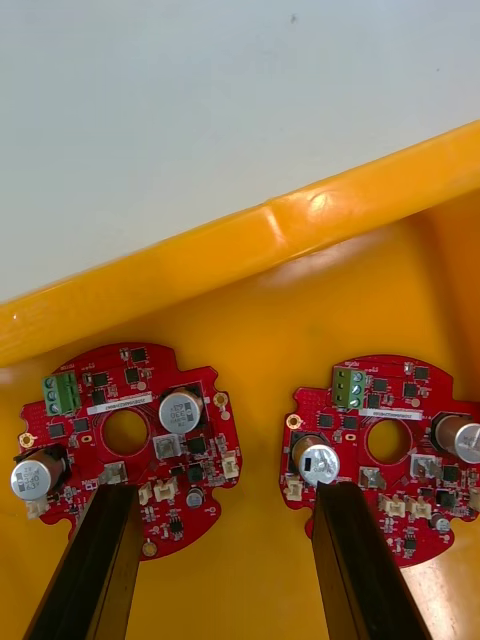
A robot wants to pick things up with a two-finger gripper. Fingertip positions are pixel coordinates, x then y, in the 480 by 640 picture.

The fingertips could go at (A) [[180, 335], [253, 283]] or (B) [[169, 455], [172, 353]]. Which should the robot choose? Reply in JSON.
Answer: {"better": "B", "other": "misses"}

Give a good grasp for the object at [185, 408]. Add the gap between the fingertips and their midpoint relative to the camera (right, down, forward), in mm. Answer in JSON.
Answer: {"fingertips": [[140, 385], [224, 424]], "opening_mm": 38, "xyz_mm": [-20, 39, 162]}

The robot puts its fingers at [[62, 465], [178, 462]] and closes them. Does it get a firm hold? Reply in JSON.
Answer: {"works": false, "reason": "misses"}

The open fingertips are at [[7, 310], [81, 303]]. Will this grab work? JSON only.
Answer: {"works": false, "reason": "misses"}

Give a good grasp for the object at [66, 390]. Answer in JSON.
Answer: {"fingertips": [[26, 395], [101, 385]]}

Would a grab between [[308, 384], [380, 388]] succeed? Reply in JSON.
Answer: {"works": true}

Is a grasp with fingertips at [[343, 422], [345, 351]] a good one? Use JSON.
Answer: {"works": true}

